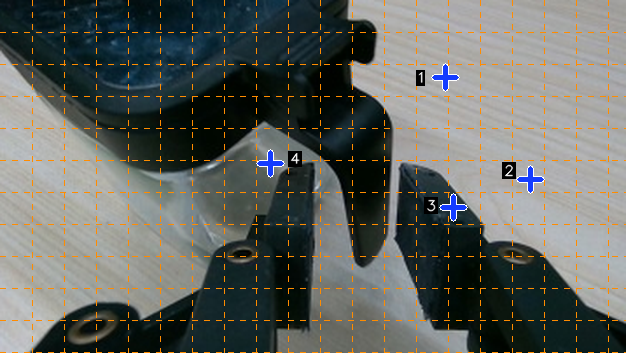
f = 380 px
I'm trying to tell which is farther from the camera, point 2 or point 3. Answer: point 2
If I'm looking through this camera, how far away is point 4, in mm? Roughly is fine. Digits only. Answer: 168
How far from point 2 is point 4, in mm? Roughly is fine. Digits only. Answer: 113
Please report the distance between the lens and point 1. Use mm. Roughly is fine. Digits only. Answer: 201
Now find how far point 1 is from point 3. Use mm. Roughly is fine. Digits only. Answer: 143
